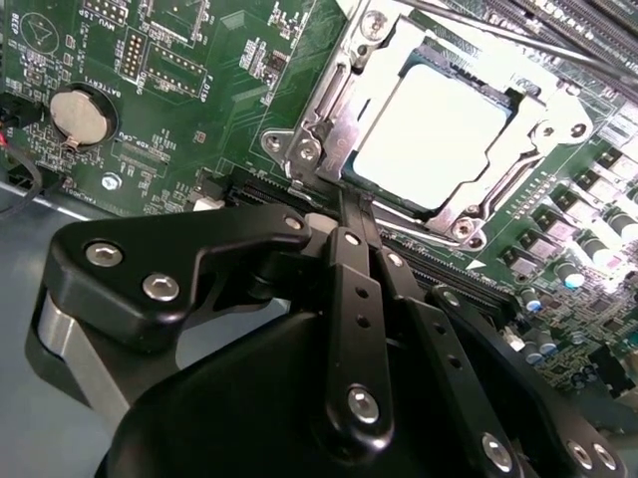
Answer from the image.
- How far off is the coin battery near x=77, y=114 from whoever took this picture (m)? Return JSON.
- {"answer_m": 0.139}
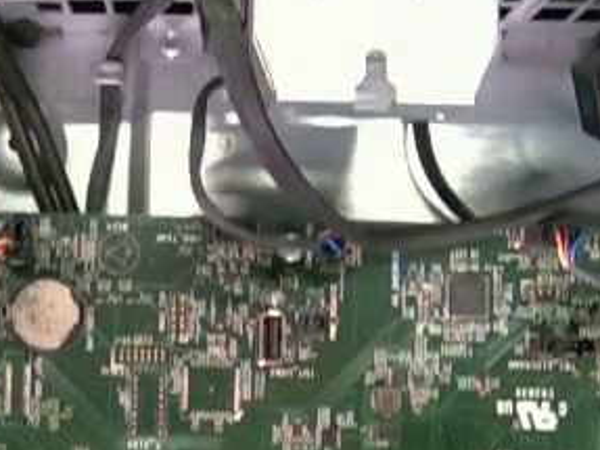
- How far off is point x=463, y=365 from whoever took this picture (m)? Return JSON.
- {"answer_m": 0.247}
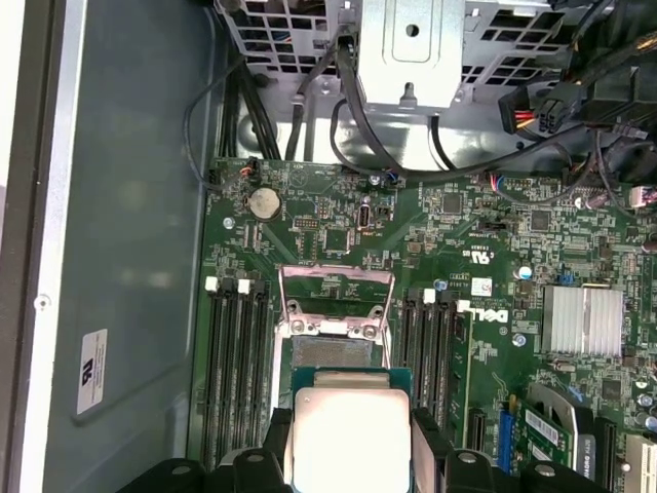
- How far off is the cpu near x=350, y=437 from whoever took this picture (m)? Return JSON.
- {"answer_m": 0.144}
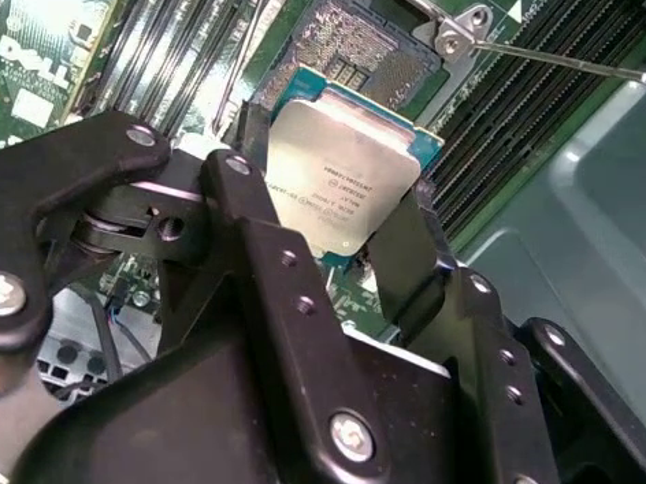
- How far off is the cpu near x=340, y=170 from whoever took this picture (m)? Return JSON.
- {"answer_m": 0.148}
